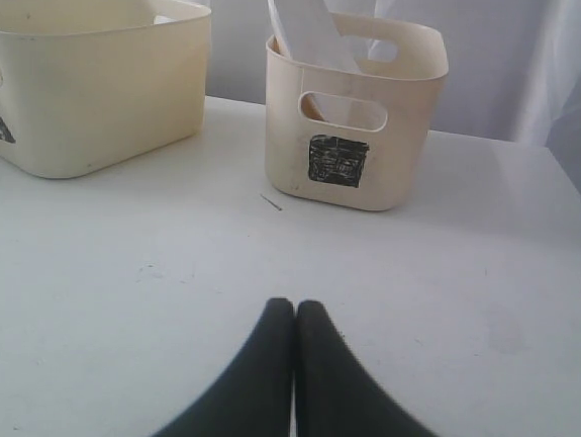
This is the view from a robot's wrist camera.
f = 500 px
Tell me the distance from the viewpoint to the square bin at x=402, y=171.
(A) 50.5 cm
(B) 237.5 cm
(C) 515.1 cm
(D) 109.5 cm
A
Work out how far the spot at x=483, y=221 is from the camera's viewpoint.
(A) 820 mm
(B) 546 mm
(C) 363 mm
B
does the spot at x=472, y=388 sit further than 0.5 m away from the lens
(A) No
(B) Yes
A
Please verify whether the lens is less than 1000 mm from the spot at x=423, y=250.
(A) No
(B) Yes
B
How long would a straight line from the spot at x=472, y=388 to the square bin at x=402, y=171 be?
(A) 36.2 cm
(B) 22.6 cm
B
